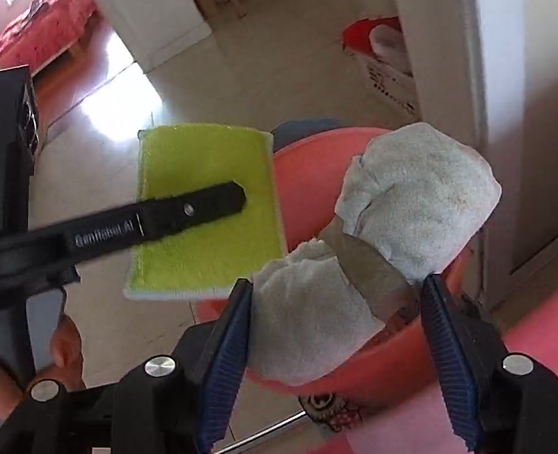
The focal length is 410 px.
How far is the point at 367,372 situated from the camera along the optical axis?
0.750 ft

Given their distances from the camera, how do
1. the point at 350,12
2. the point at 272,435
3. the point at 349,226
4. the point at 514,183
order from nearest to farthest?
the point at 349,226, the point at 514,183, the point at 272,435, the point at 350,12

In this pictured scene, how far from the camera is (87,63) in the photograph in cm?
273.5

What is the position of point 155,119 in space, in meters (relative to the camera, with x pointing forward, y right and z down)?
(1.673, -0.544, -0.448)

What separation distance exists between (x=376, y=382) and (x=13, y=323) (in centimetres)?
21.8

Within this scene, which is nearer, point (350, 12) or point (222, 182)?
point (222, 182)

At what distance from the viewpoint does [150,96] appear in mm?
1845

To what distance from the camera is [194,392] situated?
7.9cm

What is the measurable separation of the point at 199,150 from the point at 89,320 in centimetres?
106.5

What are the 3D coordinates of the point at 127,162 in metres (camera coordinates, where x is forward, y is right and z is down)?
(1.552, -0.614, -0.244)

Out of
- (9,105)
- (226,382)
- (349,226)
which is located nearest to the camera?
(226,382)

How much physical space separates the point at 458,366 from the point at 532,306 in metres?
0.69

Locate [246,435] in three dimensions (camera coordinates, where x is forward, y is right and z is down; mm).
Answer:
(728, -74, 408)

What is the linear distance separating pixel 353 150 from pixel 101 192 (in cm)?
138.0

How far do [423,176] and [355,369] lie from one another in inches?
6.02

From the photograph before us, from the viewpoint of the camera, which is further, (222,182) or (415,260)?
(222,182)

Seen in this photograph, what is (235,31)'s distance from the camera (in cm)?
191.7

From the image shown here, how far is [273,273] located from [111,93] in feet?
7.60

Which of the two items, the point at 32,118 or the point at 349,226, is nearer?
the point at 349,226

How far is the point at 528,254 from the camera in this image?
0.64 m

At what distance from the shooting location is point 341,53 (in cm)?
140.3

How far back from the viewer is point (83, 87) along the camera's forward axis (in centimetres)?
240.8

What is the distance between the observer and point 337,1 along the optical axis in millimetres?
1687
